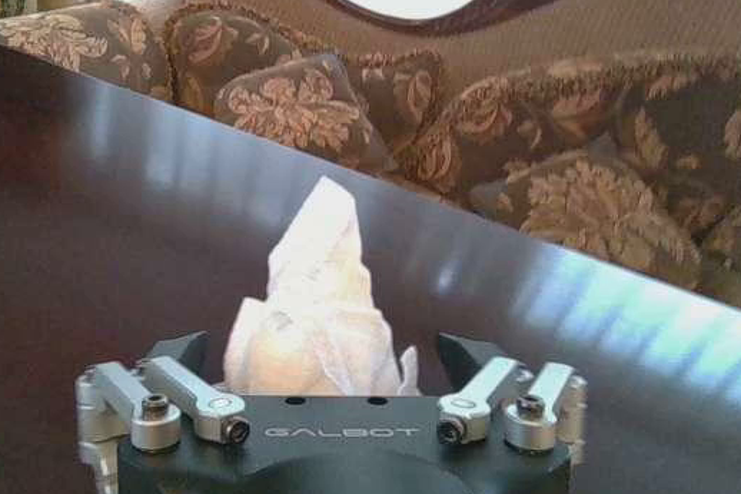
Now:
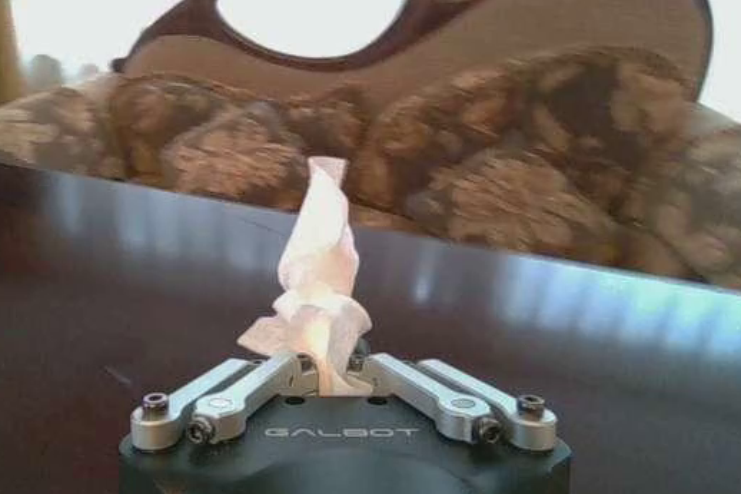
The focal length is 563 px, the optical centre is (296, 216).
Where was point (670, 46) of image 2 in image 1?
out of view
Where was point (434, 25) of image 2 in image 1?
[534, 2]
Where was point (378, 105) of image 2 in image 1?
[457, 80]
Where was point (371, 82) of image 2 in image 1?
[454, 53]
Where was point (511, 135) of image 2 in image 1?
[602, 139]
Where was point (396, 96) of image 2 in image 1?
[478, 74]
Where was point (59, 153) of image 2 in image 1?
[106, 72]
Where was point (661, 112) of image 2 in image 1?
out of view
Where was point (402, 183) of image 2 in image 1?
[470, 170]
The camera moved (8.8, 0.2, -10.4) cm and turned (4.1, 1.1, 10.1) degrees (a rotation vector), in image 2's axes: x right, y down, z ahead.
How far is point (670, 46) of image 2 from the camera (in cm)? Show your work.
In image 1: out of view, so can't triangulate
Depth by eye ≈ 135.5 cm
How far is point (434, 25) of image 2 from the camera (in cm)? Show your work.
In image 1: (534, 2)
Lens distortion: small
Without the rotation = (534, 2) rotated by (-4.1, -1.1, -10.1) degrees = (479, 12)
Disparity in x = 479 − 434 = 45 px
Pixels from centre = 479 − 296 = 183 px
Depth = (focal length × move right − pixels from centre × move ahead) ÷ disparity = (563 × 8.8 − 183 × (-10.4)) ÷ 45 = (4954.4 − (-1903.2)) ÷ 45 = 6857.6 ÷ 45 = 152.4 cm
